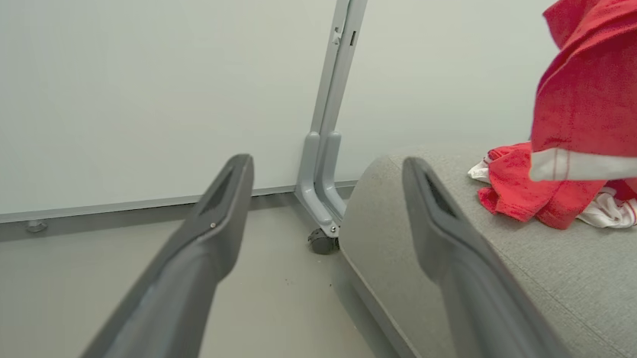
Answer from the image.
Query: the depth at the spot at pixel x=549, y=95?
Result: 186 mm
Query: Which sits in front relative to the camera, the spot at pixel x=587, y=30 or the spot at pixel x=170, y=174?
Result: the spot at pixel x=587, y=30
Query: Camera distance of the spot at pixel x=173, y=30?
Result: 676 mm
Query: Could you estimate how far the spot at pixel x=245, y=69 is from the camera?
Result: 782 mm
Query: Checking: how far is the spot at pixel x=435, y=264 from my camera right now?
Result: 84 mm
